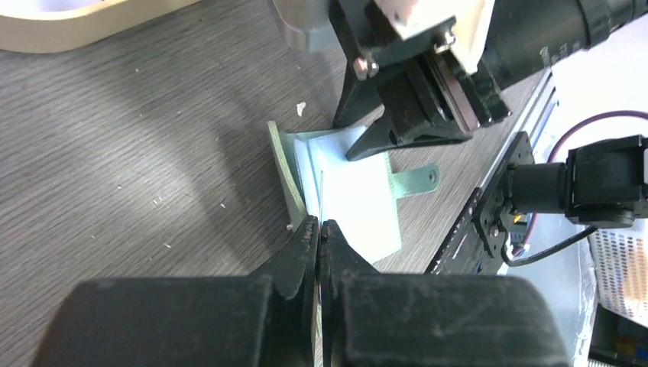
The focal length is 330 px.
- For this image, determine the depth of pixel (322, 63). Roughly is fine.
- Approx. 23cm.
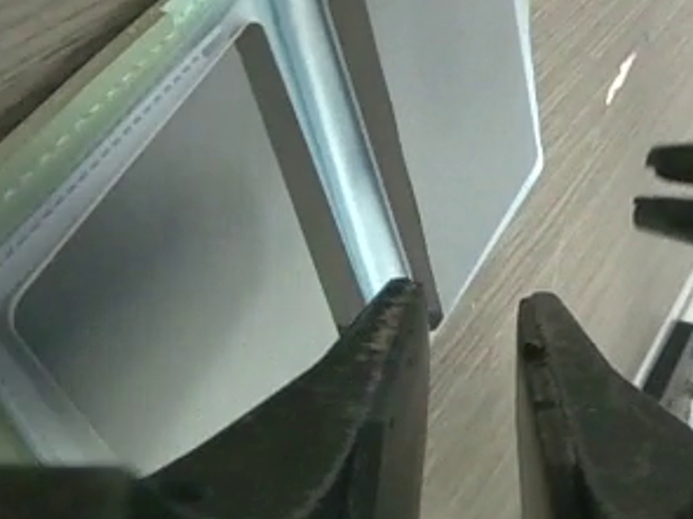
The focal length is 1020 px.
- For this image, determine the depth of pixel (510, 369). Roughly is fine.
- Approx. 29cm.
